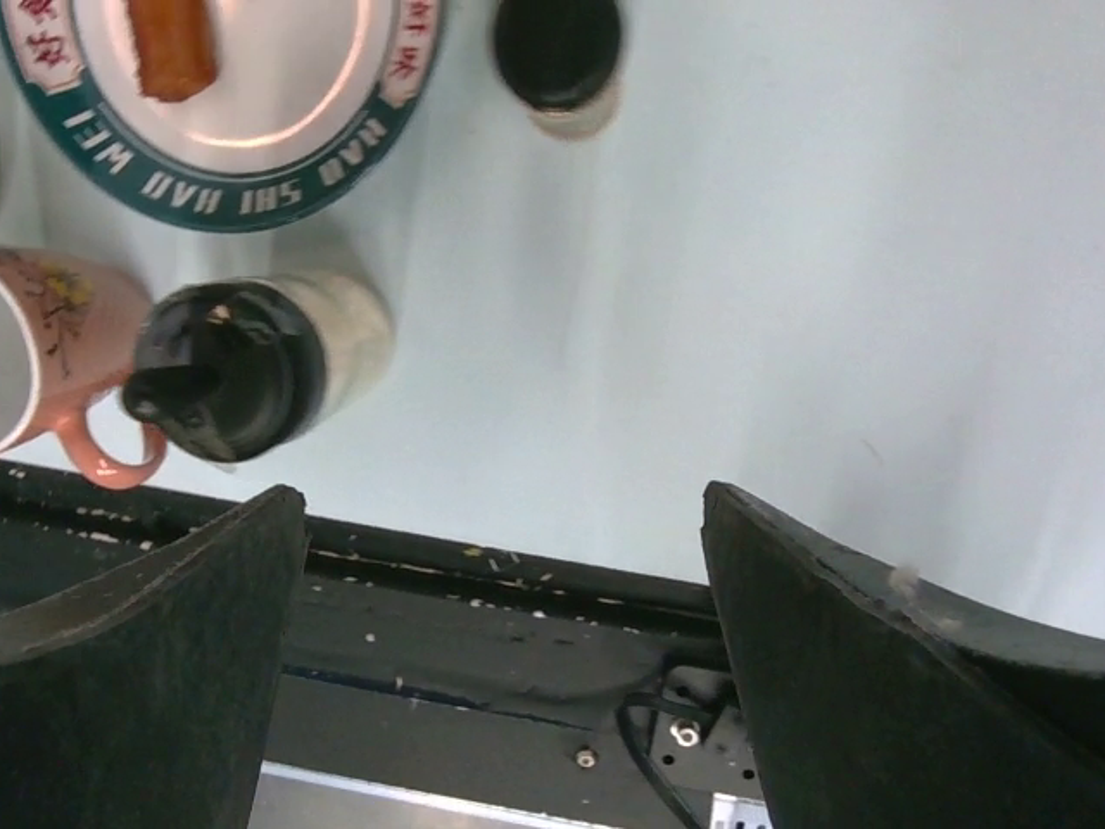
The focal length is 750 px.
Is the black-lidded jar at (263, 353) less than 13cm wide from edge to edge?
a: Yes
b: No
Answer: a
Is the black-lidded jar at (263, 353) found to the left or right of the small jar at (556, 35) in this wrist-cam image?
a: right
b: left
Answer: b
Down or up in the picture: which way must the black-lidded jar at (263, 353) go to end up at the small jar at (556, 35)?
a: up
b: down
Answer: a
